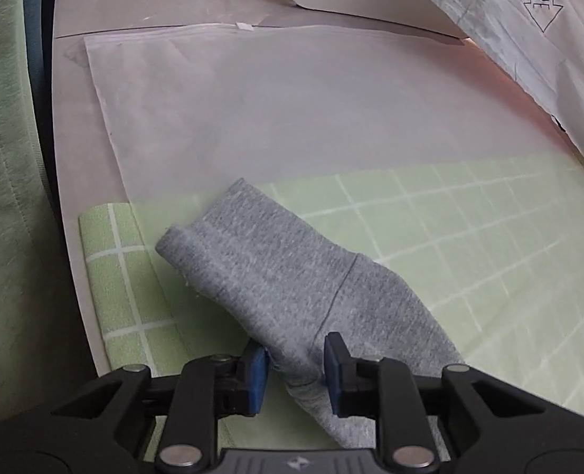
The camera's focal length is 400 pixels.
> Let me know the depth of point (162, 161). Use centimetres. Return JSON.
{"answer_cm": 21.4}
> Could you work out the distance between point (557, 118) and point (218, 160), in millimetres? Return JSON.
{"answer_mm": 470}
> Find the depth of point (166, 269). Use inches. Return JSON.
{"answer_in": 7.2}
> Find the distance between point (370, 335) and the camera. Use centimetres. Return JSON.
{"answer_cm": 17.3}
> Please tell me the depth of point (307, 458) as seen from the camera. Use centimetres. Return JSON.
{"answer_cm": 5.9}
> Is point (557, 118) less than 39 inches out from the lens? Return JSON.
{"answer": true}
